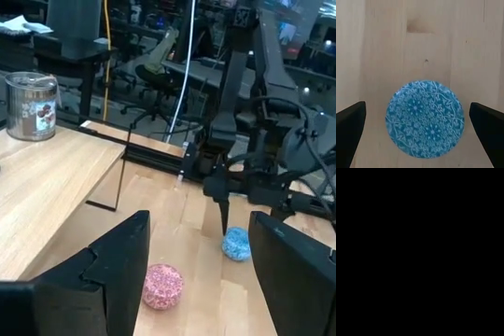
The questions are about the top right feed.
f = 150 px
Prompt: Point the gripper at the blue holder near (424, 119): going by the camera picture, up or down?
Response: Down

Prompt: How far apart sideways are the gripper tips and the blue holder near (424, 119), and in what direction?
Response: 0.5 centimeters right

